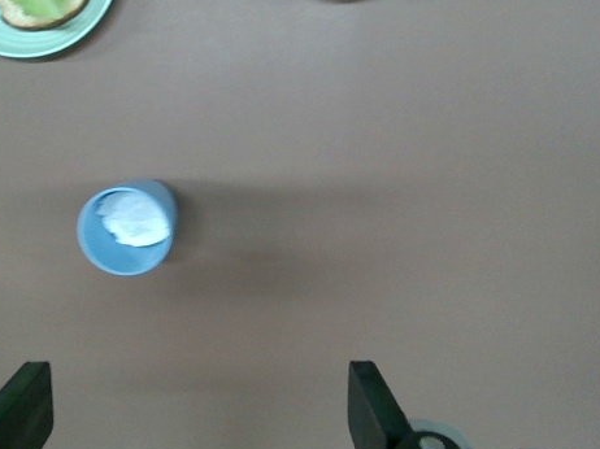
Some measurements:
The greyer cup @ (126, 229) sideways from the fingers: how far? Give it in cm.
9.4 to the left
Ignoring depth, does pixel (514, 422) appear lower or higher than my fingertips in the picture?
lower
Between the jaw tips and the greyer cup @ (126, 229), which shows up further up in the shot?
the greyer cup @ (126, 229)
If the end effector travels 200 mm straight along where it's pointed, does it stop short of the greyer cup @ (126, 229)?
yes
